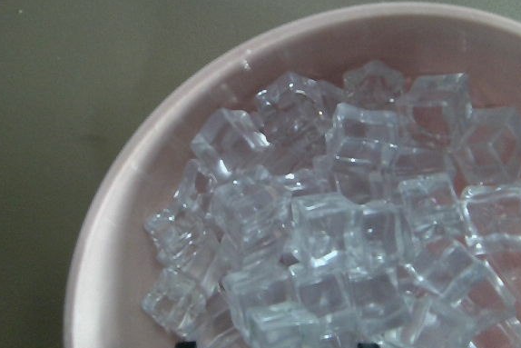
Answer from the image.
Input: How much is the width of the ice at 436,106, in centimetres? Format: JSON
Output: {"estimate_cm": 2.7}
